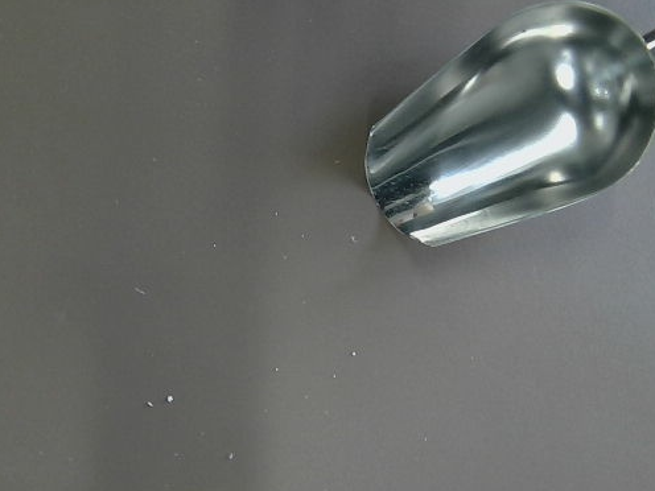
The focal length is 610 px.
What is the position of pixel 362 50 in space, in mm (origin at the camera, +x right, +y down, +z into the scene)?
(19, -107, 335)

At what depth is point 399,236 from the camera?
0.335 metres

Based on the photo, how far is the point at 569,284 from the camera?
1.097 ft

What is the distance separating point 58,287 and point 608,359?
12.00 inches

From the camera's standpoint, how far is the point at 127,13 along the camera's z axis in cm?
33.7

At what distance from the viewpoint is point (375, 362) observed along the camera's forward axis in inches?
13.21

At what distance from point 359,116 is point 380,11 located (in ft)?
0.194

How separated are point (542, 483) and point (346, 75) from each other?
0.251 metres

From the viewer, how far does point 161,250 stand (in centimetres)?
33.7

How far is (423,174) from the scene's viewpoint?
320 millimetres

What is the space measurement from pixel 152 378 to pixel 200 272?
63mm

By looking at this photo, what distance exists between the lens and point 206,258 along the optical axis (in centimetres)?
33.6

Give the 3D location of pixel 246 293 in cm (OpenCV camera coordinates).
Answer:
(-4.4, 2.6, 33.6)

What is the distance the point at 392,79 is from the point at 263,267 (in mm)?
125

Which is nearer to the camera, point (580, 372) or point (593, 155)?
point (593, 155)

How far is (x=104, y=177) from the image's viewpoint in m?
0.337

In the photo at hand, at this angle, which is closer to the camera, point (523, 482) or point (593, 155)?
point (593, 155)

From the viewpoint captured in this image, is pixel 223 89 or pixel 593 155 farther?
pixel 223 89

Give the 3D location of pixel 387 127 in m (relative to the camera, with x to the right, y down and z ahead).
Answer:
(0.031, -0.062, 0.317)

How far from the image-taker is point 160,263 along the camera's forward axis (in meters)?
0.337

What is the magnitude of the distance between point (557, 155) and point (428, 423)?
16.0 centimetres
